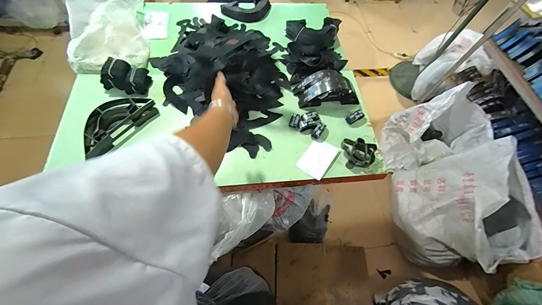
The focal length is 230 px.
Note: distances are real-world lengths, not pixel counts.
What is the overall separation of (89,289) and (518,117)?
198.4cm

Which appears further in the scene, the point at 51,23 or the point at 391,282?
the point at 51,23

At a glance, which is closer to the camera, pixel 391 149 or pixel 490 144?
pixel 490 144

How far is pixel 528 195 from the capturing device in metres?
1.093

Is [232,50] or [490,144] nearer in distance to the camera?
[232,50]

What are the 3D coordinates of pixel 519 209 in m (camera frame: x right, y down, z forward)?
(1.227, 0.280, 1.135)

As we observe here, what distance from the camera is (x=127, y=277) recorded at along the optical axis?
5.74 inches

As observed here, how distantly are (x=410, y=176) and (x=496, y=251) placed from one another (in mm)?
528

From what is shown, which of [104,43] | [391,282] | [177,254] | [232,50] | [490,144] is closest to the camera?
[177,254]

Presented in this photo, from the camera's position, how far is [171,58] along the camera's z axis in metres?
0.998

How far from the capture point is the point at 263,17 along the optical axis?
3.912ft

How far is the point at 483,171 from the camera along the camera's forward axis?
1152 millimetres

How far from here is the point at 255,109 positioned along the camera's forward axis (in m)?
0.955

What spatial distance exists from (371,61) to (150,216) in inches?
95.68

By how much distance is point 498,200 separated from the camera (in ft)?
3.493

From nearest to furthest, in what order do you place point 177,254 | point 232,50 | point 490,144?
point 177,254 → point 232,50 → point 490,144

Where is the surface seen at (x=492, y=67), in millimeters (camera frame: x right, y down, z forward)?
(1496, -578, 1552)

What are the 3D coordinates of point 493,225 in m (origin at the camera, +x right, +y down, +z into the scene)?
(1.165, 0.379, 1.200)

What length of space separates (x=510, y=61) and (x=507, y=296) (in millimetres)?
1150

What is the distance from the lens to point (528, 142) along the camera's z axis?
1215 millimetres

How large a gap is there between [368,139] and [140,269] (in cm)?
91.4

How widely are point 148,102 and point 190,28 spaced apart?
0.535 meters

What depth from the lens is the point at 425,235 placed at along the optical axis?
49.64 inches
